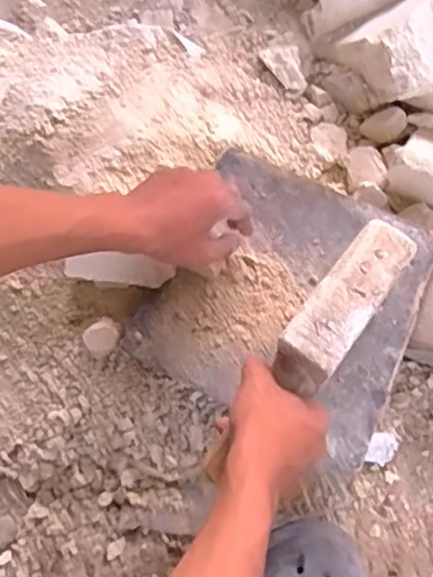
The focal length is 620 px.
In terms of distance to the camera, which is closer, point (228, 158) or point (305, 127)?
point (228, 158)

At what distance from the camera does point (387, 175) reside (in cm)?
67.7

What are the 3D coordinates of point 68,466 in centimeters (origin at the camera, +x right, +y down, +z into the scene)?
(-14.5, 17.2, 63.0)

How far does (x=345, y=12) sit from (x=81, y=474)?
595mm

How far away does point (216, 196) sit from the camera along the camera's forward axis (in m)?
0.523

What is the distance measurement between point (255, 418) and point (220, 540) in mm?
99

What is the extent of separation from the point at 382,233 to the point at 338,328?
91mm

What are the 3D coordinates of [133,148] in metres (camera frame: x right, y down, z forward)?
(-0.085, -0.143, 0.625)

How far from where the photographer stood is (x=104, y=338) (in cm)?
60.8

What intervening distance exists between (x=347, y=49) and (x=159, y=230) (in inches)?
15.07

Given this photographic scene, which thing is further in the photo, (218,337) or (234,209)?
(218,337)

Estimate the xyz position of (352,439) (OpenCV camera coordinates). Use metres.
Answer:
(0.124, 0.136, 0.583)

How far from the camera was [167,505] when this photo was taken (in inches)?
24.49

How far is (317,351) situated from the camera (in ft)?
1.614

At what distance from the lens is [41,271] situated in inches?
24.63

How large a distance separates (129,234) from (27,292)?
0.680 ft

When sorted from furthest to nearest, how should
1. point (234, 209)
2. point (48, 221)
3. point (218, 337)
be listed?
point (218, 337) → point (234, 209) → point (48, 221)

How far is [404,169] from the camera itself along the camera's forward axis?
65.5cm

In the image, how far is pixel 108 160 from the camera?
2.030 feet

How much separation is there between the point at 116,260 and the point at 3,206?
21.9 cm

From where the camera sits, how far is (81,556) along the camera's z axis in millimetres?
619

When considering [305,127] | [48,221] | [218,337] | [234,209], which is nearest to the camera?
[48,221]

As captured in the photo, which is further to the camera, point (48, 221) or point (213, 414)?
point (213, 414)
